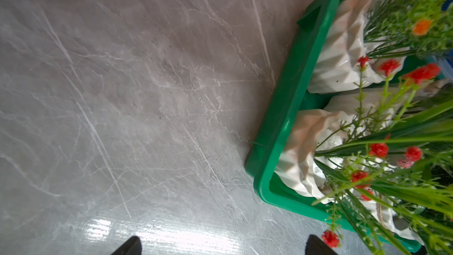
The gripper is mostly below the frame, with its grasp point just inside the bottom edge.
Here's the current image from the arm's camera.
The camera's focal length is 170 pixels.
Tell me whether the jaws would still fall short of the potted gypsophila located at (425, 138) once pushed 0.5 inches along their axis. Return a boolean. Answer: true
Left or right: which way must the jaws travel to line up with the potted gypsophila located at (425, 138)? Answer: right
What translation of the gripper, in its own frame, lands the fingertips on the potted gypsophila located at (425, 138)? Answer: right: 4.7 inches, up: 1.9 inches, forward: 1.2 inches
